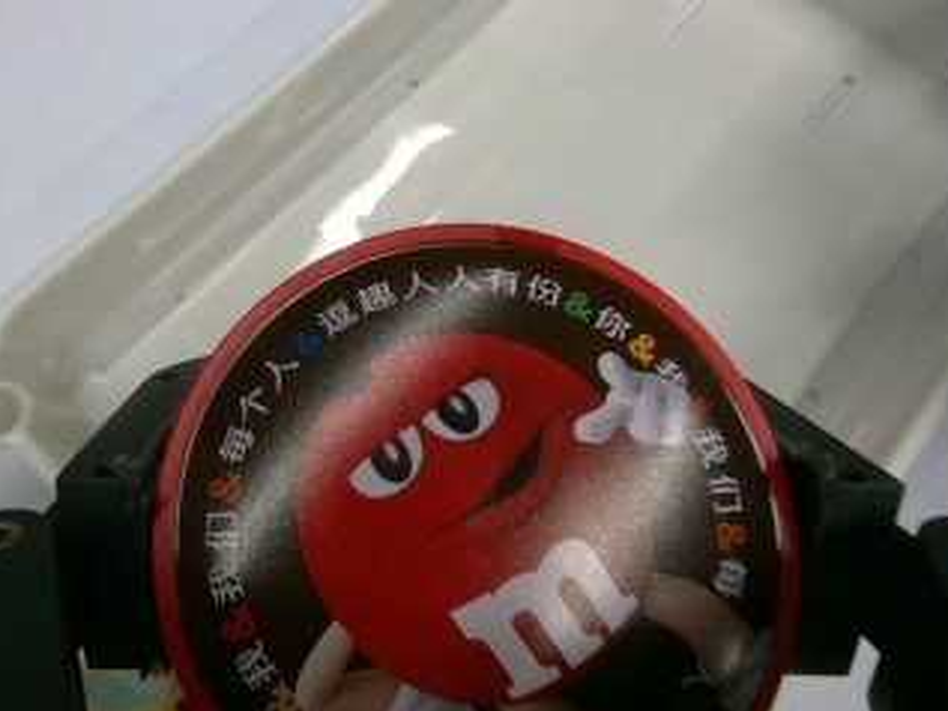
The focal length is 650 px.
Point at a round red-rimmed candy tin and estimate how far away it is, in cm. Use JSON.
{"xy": [474, 518], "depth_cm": 6.8}
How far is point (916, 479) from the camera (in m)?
0.210
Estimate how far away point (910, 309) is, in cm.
21.9
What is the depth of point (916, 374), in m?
0.190
